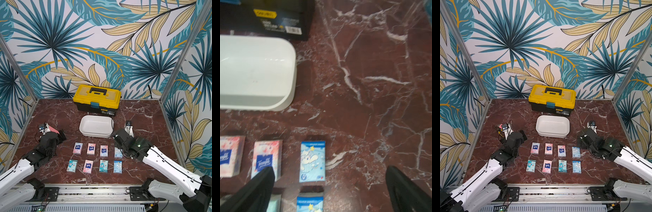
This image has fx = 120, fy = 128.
Question: If we only count the gripper's forward direction, how far is the light blue packet seen at [312, 161] from the fingertips? Tell me briefly.
Answer: The light blue packet seen at [312, 161]: 11.1 cm.

Question: Lateral offset, tool tip to the light blue packet seen at [312, 161]? Tell me briefly.
Answer: Something like 3.7 cm to the left.

